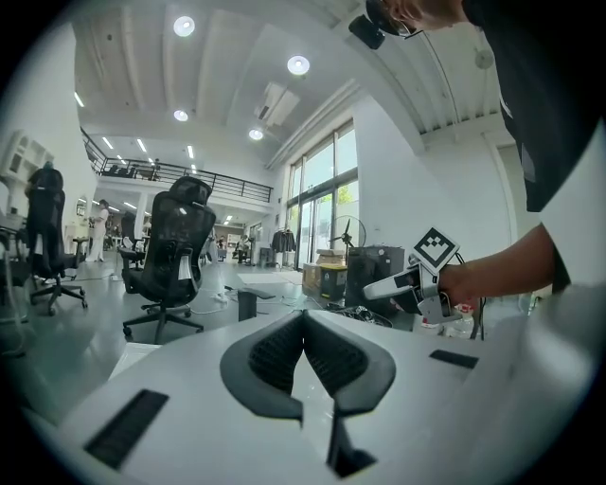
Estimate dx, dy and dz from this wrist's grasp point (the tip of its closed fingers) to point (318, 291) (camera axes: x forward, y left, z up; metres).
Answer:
(2.569, -0.312, -0.926)

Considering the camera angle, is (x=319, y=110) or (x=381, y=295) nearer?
(x=381, y=295)

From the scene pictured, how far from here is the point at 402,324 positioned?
1.318 m

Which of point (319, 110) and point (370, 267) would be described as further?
point (319, 110)

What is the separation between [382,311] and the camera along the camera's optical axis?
1554 mm

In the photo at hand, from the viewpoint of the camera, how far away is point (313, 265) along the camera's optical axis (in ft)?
9.775

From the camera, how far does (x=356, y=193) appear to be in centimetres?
351.4

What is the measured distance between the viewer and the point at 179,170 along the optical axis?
4.601 metres

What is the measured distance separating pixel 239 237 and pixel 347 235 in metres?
6.226

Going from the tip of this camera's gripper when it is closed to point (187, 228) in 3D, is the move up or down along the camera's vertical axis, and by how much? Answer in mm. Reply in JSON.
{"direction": "up", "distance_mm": 138}

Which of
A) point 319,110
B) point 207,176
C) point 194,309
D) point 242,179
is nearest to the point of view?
point 194,309

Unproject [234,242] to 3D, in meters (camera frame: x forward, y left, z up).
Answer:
(7.135, 3.567, -0.111)

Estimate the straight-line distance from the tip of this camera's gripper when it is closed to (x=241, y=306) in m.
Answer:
0.256

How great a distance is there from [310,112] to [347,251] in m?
5.082

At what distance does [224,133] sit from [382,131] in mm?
6526

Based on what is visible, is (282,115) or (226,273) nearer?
(226,273)

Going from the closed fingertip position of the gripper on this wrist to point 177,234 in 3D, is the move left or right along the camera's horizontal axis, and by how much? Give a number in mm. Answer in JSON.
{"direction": "left", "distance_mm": 830}

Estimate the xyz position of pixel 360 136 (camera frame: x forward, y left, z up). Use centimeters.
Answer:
(299.1, -145.9, 261.5)

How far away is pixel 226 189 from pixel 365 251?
20.889ft

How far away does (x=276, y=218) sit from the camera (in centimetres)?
663.4

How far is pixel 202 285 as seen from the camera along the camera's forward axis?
2233mm

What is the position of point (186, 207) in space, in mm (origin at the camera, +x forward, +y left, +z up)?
(787, 769, 219)

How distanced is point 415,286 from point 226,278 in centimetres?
367.0

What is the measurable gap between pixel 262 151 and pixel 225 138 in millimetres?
1902

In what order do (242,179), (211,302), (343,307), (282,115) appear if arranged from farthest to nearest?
(242,179) → (282,115) → (343,307) → (211,302)

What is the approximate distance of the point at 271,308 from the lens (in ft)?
5.934

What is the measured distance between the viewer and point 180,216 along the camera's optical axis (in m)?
0.763
